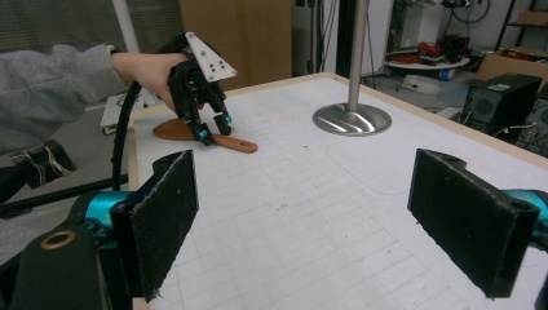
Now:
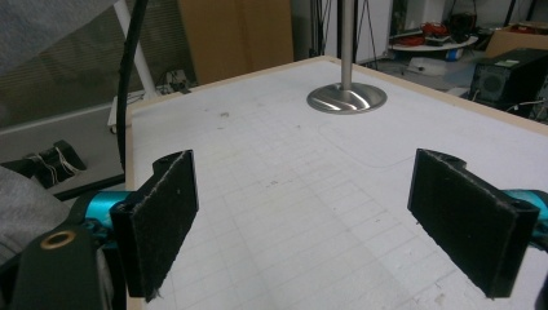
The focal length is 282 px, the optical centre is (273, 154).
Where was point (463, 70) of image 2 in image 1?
[455, 89]
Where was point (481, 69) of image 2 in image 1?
[474, 91]
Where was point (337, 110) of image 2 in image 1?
[343, 131]
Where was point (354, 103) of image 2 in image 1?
[359, 126]
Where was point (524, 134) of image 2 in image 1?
[526, 168]
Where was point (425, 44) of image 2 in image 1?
[420, 62]
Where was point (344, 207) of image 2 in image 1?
[355, 235]
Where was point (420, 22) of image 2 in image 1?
[416, 41]
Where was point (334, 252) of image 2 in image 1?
[347, 283]
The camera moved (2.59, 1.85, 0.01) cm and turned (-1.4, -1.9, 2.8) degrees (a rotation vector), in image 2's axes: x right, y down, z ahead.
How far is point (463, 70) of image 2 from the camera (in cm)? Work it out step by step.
In image 1: (455, 89)
Lens distortion: small
Without the rotation = (455, 89) rotated by (1.4, 1.9, -2.8) degrees = (466, 71)
Parallax in x = 466 - 463 = 3 px, too small to triangulate
Depth ≈ 251.3 cm
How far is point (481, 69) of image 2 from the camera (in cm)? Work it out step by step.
In image 1: (474, 91)
Lens distortion: small
Without the rotation = (474, 91) rotated by (1.4, 1.9, -2.8) degrees = (486, 72)
Parallax in x = 486 - 481 = 5 px, too small to triangulate
Depth ≈ 148.6 cm
